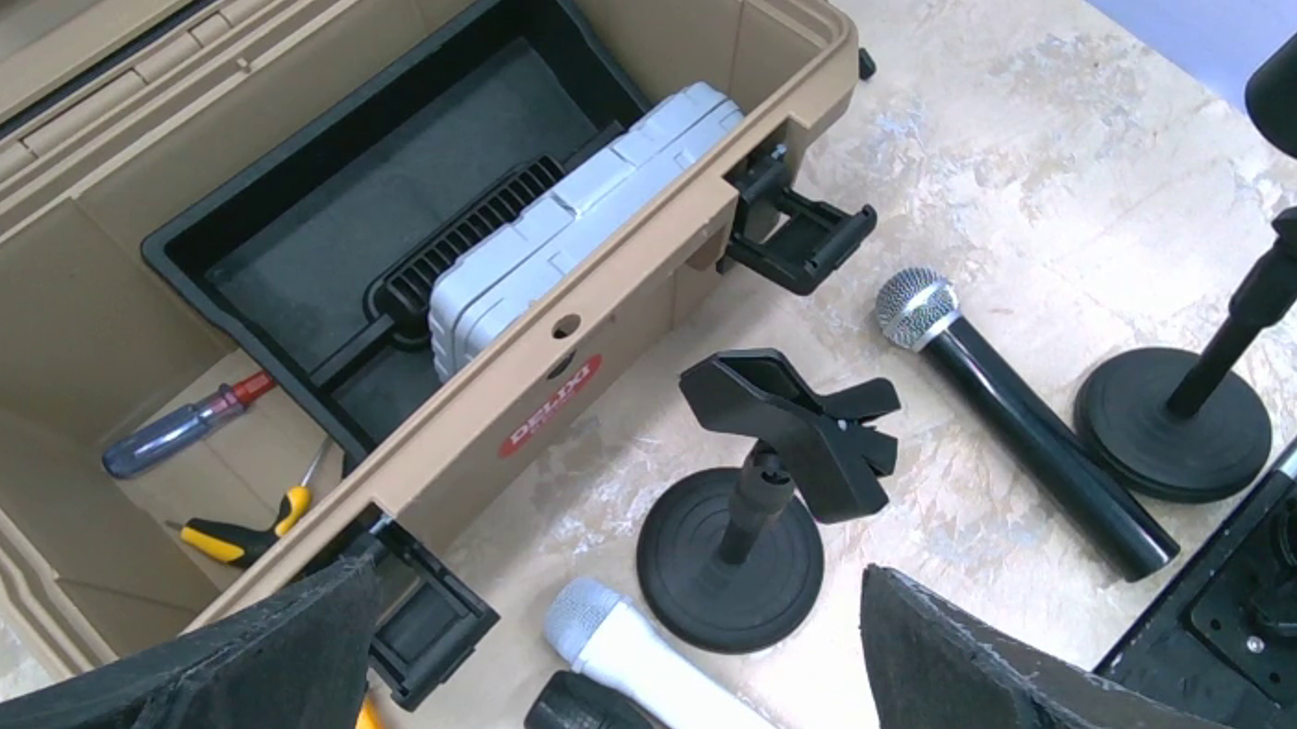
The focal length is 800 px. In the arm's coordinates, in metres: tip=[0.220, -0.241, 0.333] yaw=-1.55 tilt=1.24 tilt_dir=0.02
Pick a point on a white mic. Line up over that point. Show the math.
White mic: pixel (600, 635)
Where the gripper would land: (642, 711)
Error right in the image ≈ -0.022 m
Error up in the image ≈ 0.035 m
Image right, in the arm's axes = (cos(yaw), sin(yaw)) = (cos(-1.55), sin(-1.55)) = (0.021, -1.000)
Image up, in the arm's axes = (-sin(yaw), cos(yaw)) = (1.000, 0.021)
Move = error right * image right + error up * image up = -0.022 * (0.021, -1.000) + 0.035 * (1.000, 0.021) = (0.035, 0.023) m
New position = tip + move = (0.220, -0.241) + (0.035, 0.023) = (0.255, -0.218) m
Length of the move = sqrt(0.035^2 + 0.023^2) = 0.042 m
Lined up before the move (within 0.02 m)? 0.042 >= 0.02, so no
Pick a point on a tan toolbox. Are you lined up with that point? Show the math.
Tan toolbox: pixel (37, 341)
Where the gripper would land: (642, 711)
Error right in the image ≈ -0.303 m
Error up in the image ≈ 0.165 m
Image right, in the arm's axes = (cos(yaw), sin(yaw)) = (cos(-1.55), sin(-1.55)) = (0.021, -1.000)
Image up, in the arm's axes = (-sin(yaw), cos(yaw)) = (1.000, 0.021)
Move = error right * image right + error up * image up = -0.303 * (0.021, -1.000) + 0.165 * (1.000, 0.021) = (0.159, 0.306) m
New position = tip + move = (0.220, -0.241) + (0.159, 0.306) = (0.379, 0.065) m
Length of the move = sqrt(0.159^2 + 0.306^2) = 0.345 m
Lined up (within 0.02 m)? 0.345 >= 0.02, so no
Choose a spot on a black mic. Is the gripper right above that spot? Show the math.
Black mic: pixel (926, 326)
Where the gripper would land: (642, 711)
Error right in the image ≈ 0.173 m
Error up in the image ≈ 0.224 m
Image right, in the arm's axes = (cos(yaw), sin(yaw)) = (cos(-1.55), sin(-1.55)) = (0.021, -1.000)
Image up, in the arm's axes = (-sin(yaw), cos(yaw)) = (1.000, 0.021)
Move = error right * image right + error up * image up = 0.173 * (0.021, -1.000) + 0.224 * (1.000, 0.021) = (0.228, -0.168) m
New position = tip + move = (0.220, -0.241) + (0.228, -0.168) = (0.448, -0.409) m
Length of the move = sqrt(0.228^2 + (-0.168)^2) = 0.283 m
Lined up (within 0.02 m)? 0.283 >= 0.02, so no
